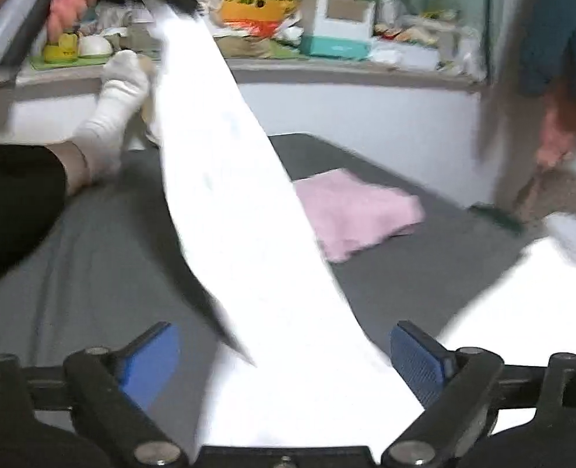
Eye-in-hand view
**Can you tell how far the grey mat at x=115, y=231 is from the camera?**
approx. 477 mm

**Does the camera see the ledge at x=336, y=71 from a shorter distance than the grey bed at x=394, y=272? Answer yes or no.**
no

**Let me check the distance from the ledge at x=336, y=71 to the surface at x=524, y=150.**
approx. 1019 mm

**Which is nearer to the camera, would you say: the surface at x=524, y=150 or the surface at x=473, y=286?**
the surface at x=473, y=286

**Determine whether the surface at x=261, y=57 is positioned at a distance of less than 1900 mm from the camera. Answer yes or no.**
yes

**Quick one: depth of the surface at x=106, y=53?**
approx. 650 mm

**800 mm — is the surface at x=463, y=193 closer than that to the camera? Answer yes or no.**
no

